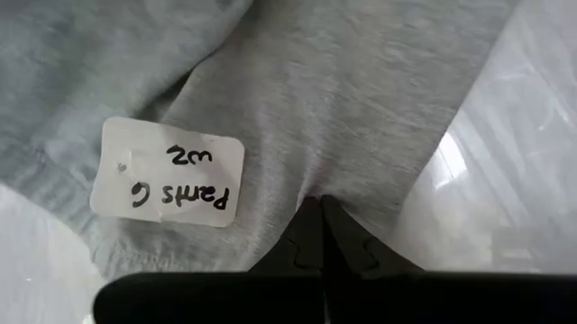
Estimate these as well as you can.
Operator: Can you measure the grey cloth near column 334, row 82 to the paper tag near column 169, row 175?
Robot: 2.8 in.
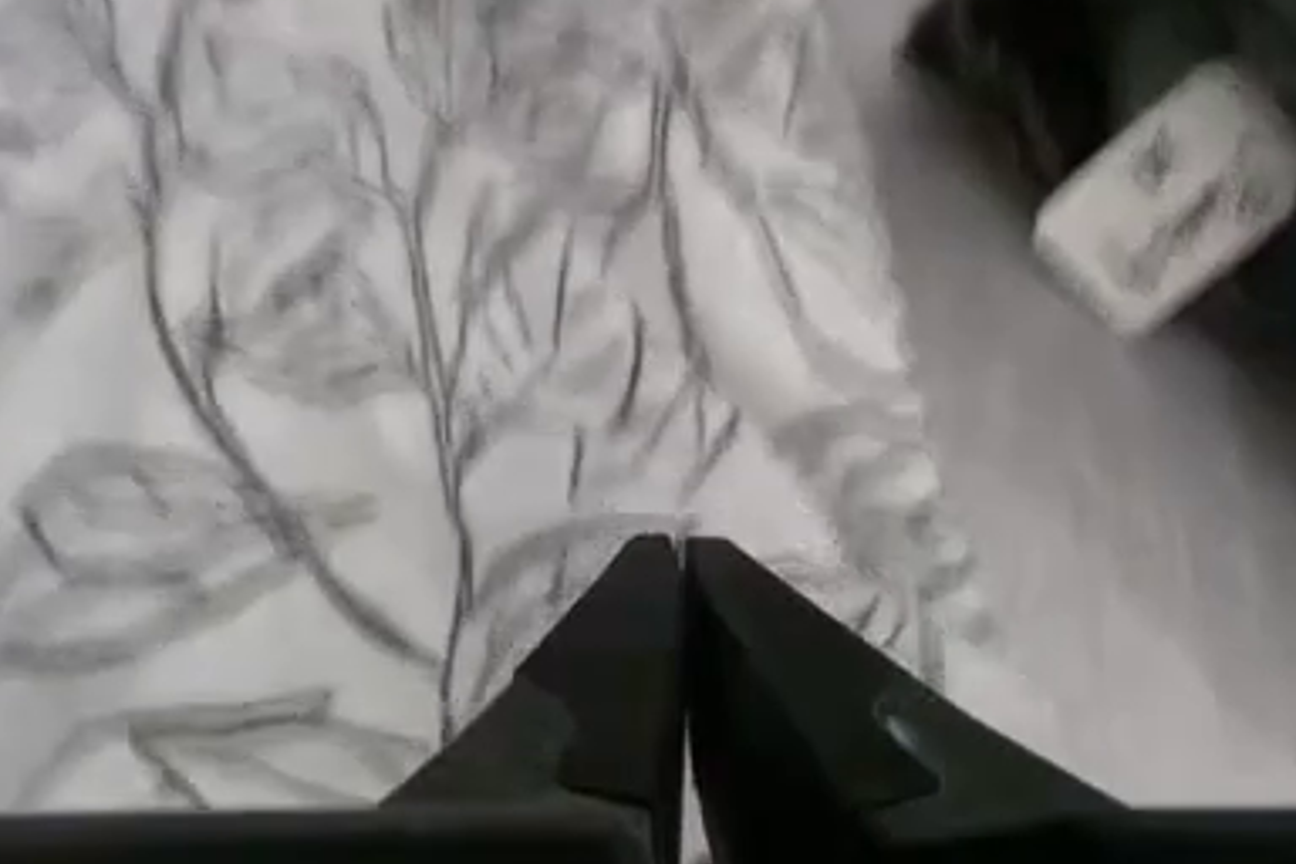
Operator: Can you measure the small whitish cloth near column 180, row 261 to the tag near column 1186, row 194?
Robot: 8.3 in.
